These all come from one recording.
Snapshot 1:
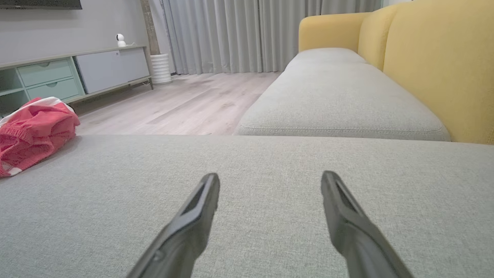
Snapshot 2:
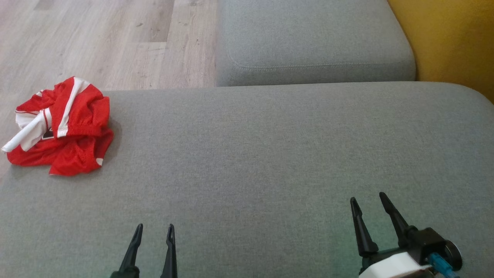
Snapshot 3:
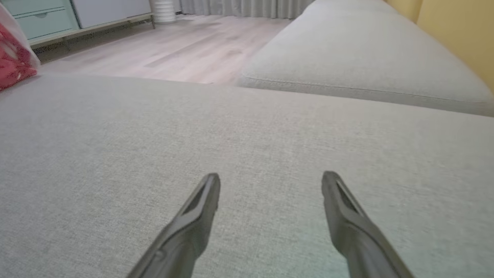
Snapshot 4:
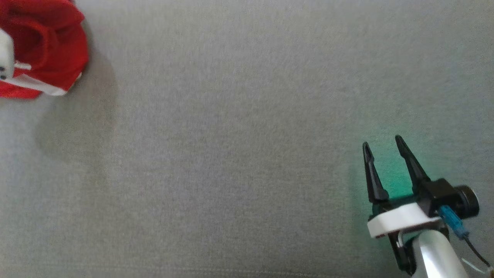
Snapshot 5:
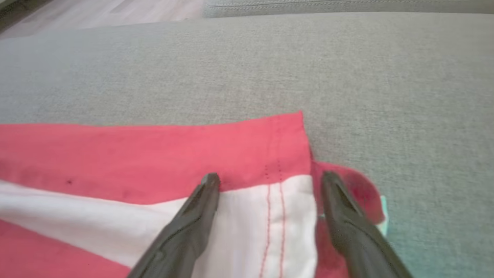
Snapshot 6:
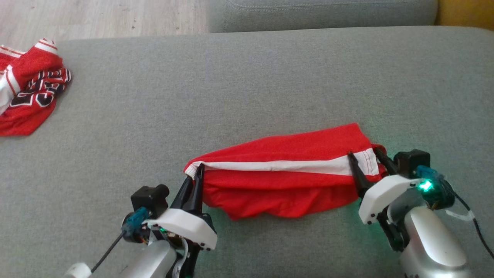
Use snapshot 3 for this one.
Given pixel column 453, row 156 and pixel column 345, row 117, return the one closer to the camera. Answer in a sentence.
The closer one is pixel column 453, row 156.
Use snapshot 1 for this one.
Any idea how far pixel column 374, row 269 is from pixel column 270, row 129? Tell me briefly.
About 60.1cm.
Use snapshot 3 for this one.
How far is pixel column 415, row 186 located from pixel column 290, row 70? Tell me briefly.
Estimated: 40.6cm.
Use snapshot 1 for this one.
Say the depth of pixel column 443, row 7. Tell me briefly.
74.1cm from the camera.
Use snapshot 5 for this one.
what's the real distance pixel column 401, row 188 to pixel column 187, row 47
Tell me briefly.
Just about 23.8cm.
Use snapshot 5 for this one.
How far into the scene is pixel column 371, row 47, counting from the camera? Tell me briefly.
22.7cm, roughly.
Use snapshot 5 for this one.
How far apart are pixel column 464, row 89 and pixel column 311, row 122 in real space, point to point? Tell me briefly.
roughly 11.7cm
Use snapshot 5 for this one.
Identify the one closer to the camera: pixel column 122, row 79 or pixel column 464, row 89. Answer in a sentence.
Pixel column 464, row 89 is in front.
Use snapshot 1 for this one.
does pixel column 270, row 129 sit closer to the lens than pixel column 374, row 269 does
No
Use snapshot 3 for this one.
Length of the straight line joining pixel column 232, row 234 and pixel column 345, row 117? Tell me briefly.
Somewhere around 19.6cm.
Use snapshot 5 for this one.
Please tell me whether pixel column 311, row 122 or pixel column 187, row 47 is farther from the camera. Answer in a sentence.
Pixel column 187, row 47 is the farther one.
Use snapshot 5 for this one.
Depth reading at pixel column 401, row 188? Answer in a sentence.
The camera is 12.9cm from pixel column 401, row 188.
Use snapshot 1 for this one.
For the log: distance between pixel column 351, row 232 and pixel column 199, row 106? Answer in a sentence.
I get 226.3cm.
